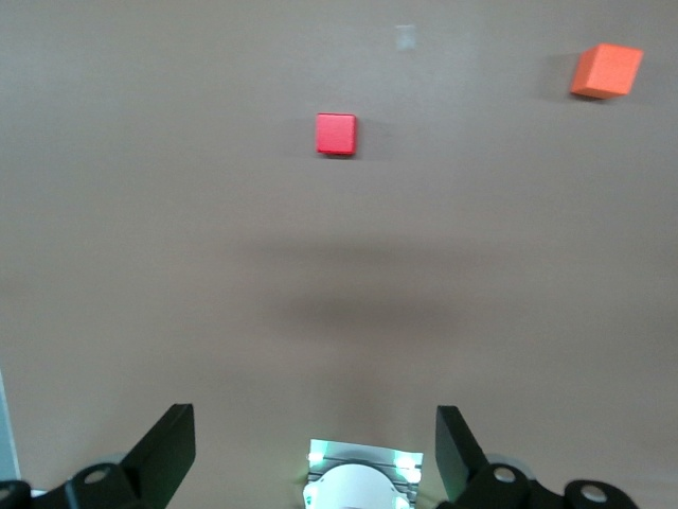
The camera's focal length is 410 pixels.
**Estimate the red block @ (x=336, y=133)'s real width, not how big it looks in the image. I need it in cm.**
5.3 cm

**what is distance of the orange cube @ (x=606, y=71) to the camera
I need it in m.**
0.486 m

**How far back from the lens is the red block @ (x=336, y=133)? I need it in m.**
0.528 m

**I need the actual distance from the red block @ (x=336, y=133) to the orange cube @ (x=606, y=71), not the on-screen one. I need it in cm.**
33.2 cm

